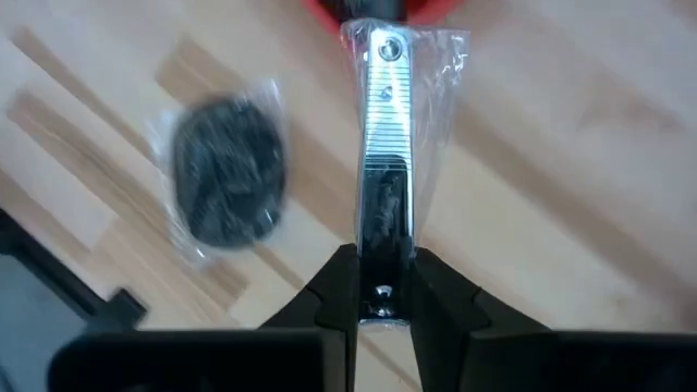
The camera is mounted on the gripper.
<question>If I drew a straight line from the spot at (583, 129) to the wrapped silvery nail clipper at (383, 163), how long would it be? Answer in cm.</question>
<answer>17.2 cm</answer>
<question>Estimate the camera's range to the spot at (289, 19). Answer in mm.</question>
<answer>222 mm</answer>
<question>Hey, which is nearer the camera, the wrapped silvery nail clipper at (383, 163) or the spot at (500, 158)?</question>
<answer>The wrapped silvery nail clipper at (383, 163)</answer>
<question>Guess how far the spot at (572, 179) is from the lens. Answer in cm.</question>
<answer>20.6 cm</answer>
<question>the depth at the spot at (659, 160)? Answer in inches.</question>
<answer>7.9 in</answer>
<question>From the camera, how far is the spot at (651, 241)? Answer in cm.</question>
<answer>20.2 cm</answer>
